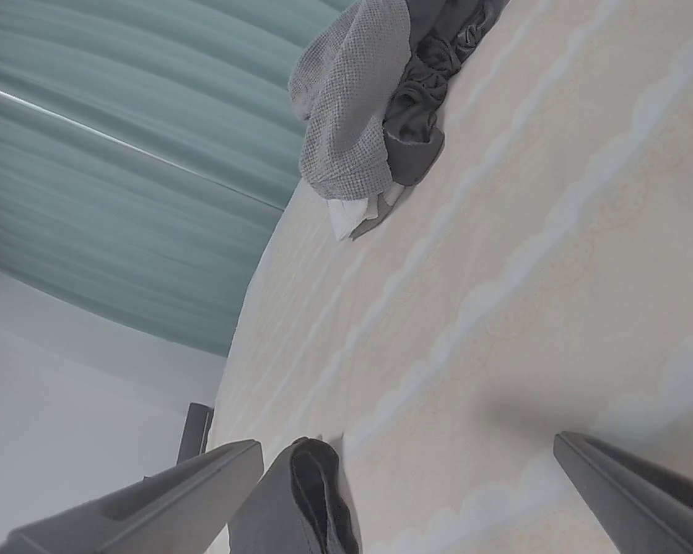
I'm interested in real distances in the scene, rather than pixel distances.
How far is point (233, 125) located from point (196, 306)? 1.386 meters
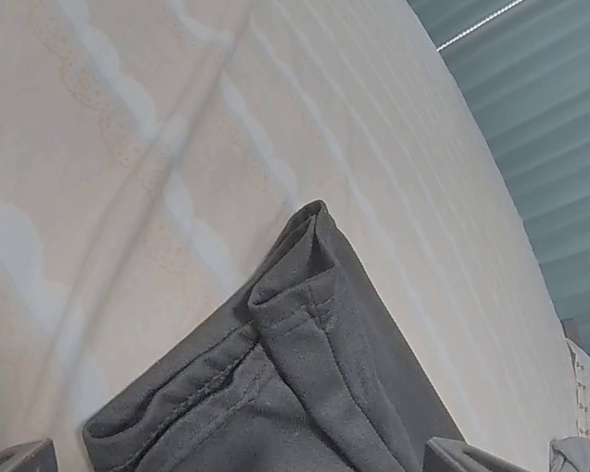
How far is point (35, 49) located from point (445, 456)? 0.184 meters
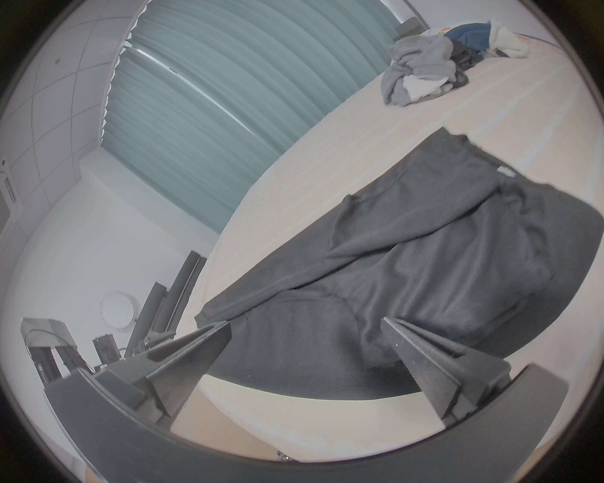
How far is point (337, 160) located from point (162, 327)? 2.312 meters
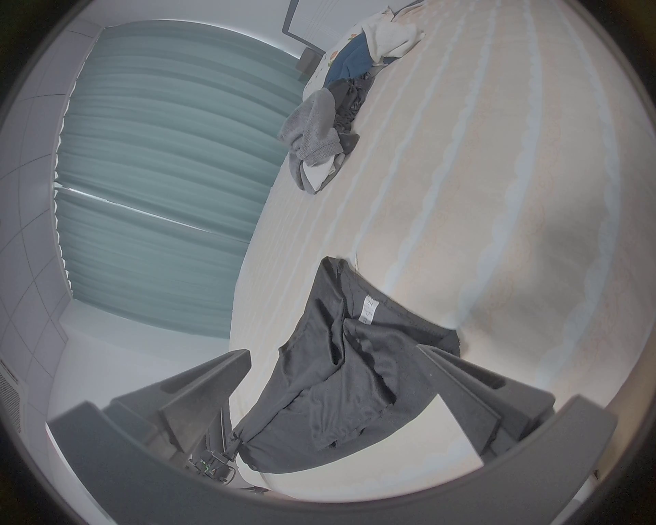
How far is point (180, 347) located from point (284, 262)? 2.521 meters
